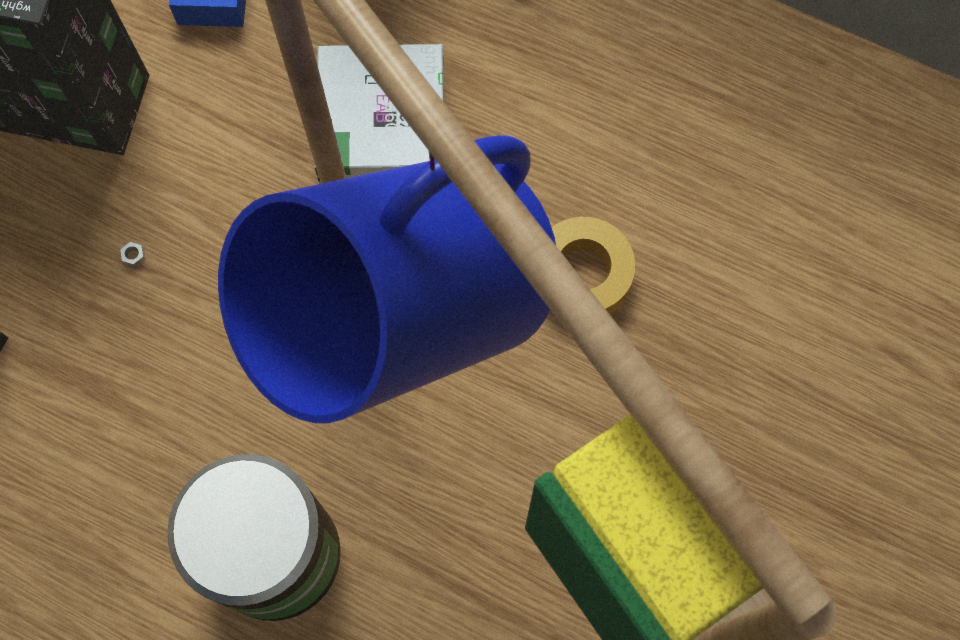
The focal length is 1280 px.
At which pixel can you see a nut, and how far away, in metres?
(128, 250), 0.780 metres

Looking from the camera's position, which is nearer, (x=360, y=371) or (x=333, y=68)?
(x=360, y=371)

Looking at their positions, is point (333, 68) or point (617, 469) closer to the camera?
point (617, 469)

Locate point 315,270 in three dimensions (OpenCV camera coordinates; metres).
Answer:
(-0.065, -0.020, 0.507)

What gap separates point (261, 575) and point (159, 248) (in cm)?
25.4

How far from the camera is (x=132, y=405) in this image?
0.754 meters

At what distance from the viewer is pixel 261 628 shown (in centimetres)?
71.6

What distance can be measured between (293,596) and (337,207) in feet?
0.932

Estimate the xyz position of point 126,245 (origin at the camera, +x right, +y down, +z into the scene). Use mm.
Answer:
(-215, -45, 777)

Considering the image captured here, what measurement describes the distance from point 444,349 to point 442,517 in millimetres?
296

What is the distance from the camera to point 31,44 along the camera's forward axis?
67.5 centimetres

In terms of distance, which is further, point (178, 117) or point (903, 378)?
point (178, 117)

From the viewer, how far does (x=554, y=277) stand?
0.363 m

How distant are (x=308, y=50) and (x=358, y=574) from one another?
13.18 inches

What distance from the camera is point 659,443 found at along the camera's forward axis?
0.352m

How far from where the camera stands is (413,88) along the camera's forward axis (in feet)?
1.249

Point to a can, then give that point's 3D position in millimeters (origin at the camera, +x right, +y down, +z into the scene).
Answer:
(253, 538), at (-110, 106, 621)

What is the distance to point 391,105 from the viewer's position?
2.556ft

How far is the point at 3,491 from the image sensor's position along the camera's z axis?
2.425 ft
